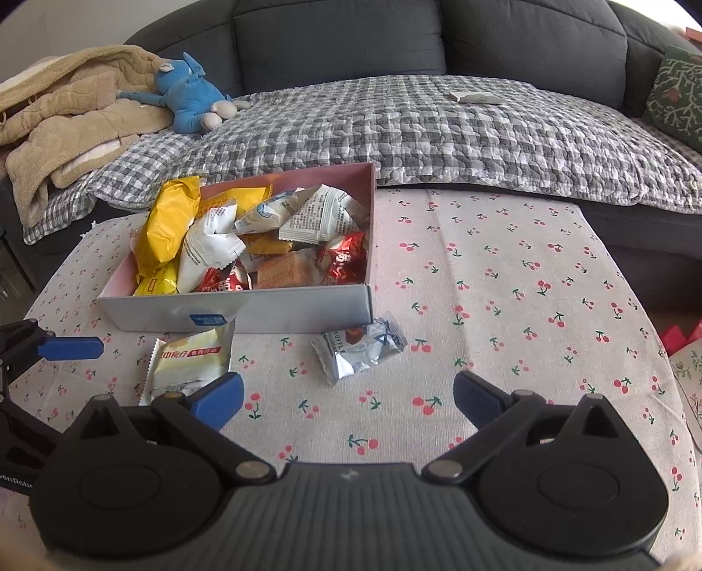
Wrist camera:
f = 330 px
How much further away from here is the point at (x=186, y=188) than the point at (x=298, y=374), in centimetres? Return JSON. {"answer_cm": 5.1}
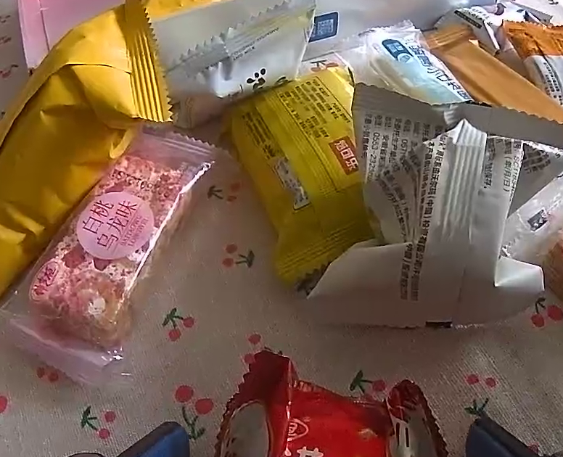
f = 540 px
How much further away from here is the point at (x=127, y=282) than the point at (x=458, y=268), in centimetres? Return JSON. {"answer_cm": 3.0}
